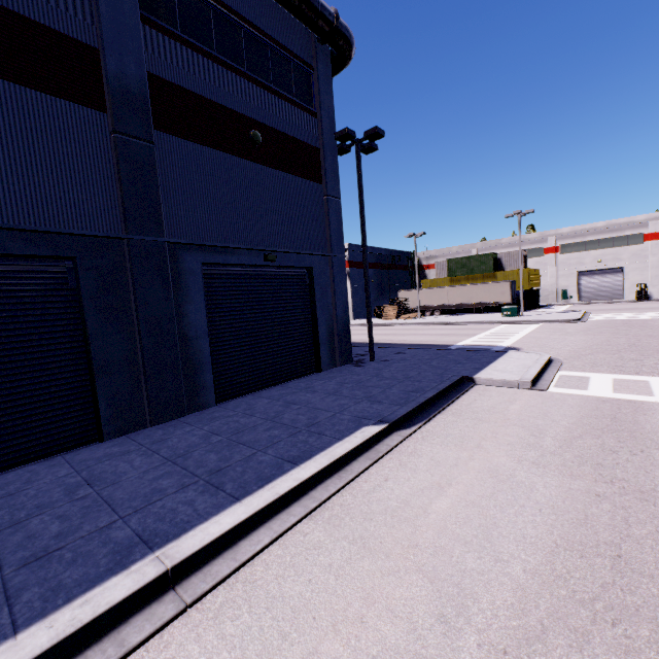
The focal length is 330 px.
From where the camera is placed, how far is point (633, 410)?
26.0 feet

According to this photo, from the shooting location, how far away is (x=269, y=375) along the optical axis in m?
12.3

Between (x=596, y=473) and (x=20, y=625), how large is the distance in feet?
25.6

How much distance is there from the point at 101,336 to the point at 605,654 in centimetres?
977

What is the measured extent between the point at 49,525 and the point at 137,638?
270cm

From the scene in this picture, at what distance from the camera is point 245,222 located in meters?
11.1

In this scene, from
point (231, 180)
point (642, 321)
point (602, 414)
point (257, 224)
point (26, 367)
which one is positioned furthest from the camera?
point (642, 321)

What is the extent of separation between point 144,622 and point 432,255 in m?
64.0

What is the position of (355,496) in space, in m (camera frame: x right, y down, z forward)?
(0.42, 2.71, 5.33)

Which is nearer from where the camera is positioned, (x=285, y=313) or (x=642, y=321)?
(x=285, y=313)

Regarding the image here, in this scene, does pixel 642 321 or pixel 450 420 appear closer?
pixel 450 420

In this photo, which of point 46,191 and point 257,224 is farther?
point 257,224

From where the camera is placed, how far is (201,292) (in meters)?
9.92

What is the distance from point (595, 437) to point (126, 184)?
12080 mm

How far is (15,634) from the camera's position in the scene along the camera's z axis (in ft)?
10.2

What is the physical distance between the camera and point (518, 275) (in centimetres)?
4344

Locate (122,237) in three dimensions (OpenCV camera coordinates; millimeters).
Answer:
(-5092, -2262, 8086)

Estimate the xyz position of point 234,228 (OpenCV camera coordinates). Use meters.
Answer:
(-3.12, -3.33, 10.80)

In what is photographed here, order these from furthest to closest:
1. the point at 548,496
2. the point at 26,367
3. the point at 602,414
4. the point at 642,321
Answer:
the point at 642,321, the point at 602,414, the point at 26,367, the point at 548,496

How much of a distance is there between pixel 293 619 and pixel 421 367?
35.4 feet

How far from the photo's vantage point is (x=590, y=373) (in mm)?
11391

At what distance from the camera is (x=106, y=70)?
7918mm

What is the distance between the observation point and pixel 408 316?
4031 centimetres
